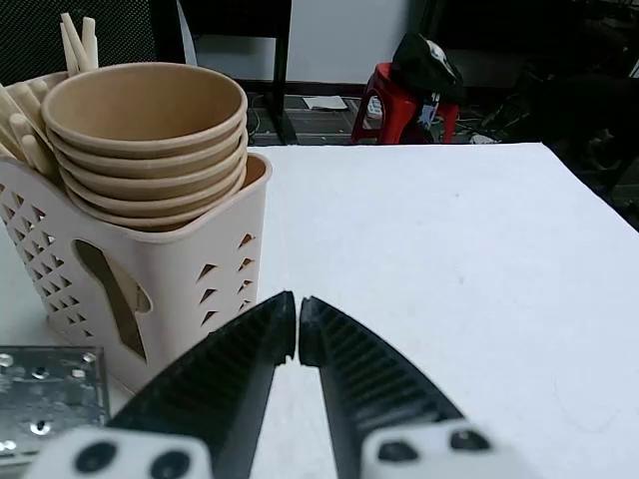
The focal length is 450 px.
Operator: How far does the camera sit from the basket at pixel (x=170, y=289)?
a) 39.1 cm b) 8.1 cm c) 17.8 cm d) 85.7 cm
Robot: c) 17.8 cm
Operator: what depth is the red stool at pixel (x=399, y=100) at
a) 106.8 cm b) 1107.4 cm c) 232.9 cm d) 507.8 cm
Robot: a) 106.8 cm
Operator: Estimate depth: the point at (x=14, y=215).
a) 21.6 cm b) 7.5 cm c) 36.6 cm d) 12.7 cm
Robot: a) 21.6 cm
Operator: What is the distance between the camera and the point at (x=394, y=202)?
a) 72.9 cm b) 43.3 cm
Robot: b) 43.3 cm
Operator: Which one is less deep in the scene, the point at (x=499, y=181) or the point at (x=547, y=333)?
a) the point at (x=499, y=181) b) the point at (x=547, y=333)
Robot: b) the point at (x=547, y=333)
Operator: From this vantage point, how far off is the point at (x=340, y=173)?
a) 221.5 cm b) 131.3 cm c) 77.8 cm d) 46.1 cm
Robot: d) 46.1 cm
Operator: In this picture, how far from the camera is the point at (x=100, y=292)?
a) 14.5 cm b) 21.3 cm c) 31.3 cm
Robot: b) 21.3 cm
